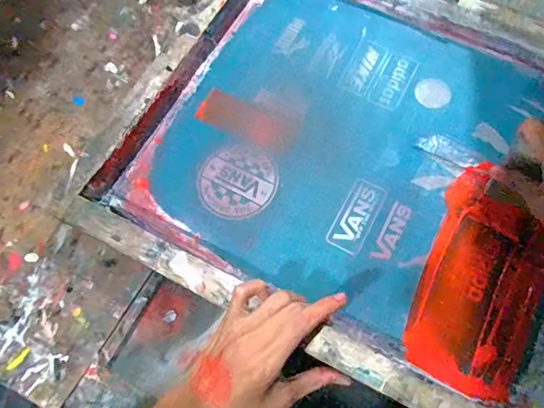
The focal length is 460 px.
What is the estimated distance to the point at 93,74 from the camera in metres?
0.591

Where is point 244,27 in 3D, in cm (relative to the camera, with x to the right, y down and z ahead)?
(-3.3, -22.6, 57.9)

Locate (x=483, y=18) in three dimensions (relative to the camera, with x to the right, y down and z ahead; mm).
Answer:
(255, -224, 513)

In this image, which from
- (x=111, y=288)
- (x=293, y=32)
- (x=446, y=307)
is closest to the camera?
(x=446, y=307)

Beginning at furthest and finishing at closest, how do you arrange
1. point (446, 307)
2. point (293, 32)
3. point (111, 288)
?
point (293, 32) → point (111, 288) → point (446, 307)

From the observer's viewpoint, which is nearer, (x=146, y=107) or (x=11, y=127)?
(x=146, y=107)

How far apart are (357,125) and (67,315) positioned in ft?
1.171

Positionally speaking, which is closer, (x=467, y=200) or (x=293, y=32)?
(x=467, y=200)

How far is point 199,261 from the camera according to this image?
18.02 inches

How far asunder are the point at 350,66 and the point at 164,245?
29.8cm

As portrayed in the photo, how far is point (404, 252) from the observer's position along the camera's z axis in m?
0.469

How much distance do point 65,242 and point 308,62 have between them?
335 mm

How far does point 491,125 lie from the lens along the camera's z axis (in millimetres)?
505

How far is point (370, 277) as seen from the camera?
46.6 cm

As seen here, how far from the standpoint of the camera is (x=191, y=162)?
53.2 cm

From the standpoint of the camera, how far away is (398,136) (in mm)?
512

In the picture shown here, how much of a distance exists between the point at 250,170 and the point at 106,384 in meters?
0.245

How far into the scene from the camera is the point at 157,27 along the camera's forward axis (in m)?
0.609

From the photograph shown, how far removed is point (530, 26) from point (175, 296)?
504 millimetres

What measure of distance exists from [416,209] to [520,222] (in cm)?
10.9

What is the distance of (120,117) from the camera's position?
0.515 metres

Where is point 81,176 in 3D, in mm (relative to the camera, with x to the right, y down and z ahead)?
(-188, -31, 494)

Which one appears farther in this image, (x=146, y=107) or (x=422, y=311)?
(x=146, y=107)
